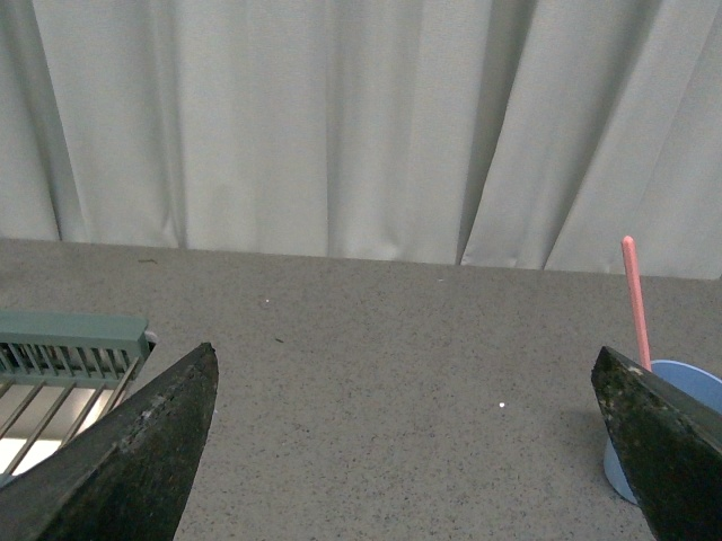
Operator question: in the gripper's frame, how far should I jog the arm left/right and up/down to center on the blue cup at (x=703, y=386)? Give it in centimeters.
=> 26.0 centimeters right, 17.9 centimeters down
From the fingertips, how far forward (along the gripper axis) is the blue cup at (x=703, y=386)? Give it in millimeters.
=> 182 millimeters
